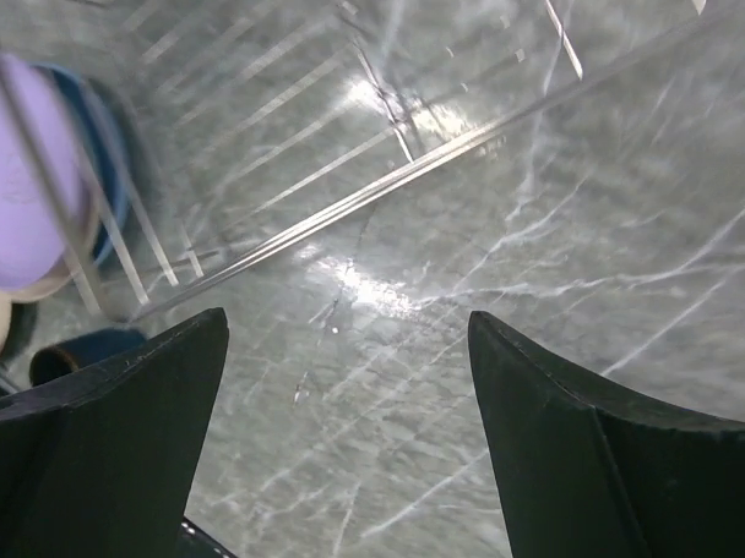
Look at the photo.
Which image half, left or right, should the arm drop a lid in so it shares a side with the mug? left
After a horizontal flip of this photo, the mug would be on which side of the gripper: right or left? right
